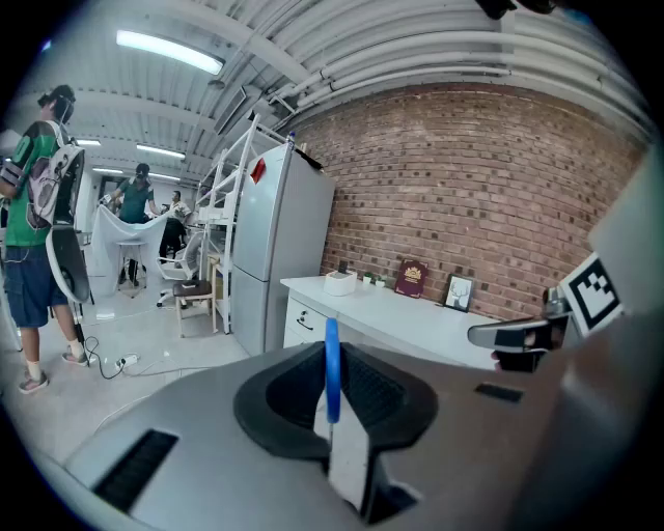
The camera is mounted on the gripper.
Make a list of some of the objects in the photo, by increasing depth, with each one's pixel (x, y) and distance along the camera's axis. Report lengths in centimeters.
1. white box: [336, 283], 70.0 cm
2. black framed picture: [458, 297], 76.5 cm
3. maroon book: [412, 274], 90.8 cm
4. white refrigerator: [283, 216], 91.9 cm
5. white metal shelf: [229, 218], 111.3 cm
6. wooden chair: [191, 289], 111.4 cm

